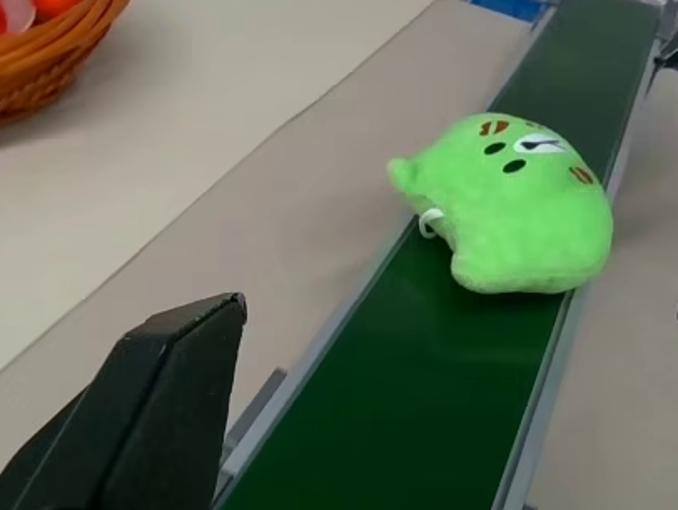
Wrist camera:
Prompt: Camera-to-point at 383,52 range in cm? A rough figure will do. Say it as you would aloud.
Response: Fifty-seven centimetres.

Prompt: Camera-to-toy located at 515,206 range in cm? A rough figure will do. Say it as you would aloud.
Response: Twenty-five centimetres.

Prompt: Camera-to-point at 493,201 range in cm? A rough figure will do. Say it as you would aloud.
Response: Twenty-five centimetres.

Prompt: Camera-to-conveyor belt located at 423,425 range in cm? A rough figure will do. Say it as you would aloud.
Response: Twenty centimetres.

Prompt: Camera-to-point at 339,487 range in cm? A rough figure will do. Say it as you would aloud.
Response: Eighteen centimetres.

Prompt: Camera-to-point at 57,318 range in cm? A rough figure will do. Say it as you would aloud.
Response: Thirty-four centimetres.

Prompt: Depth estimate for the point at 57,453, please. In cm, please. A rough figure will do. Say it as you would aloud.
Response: Six centimetres.

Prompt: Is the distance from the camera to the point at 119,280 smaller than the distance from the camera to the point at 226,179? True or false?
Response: True.

